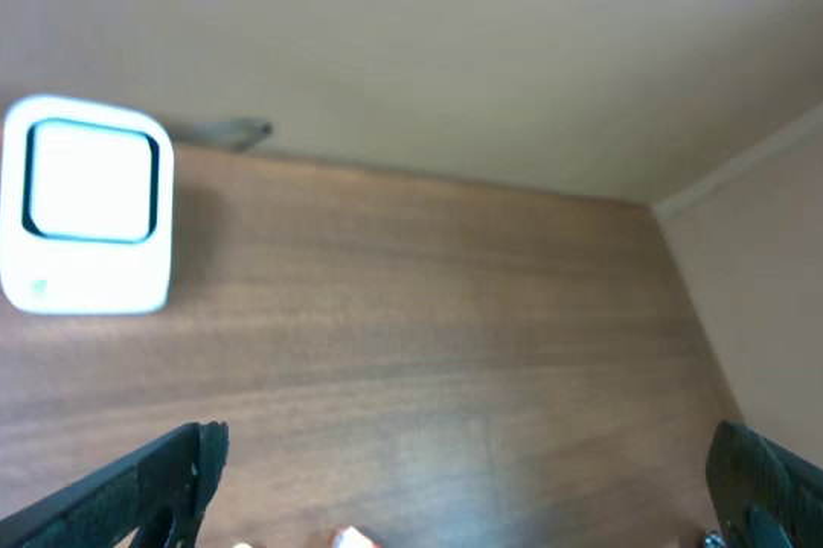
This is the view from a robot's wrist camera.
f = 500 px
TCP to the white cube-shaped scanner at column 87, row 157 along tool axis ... 9.8 inches
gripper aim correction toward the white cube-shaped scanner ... 9.6 inches left, then 0.0 inches up
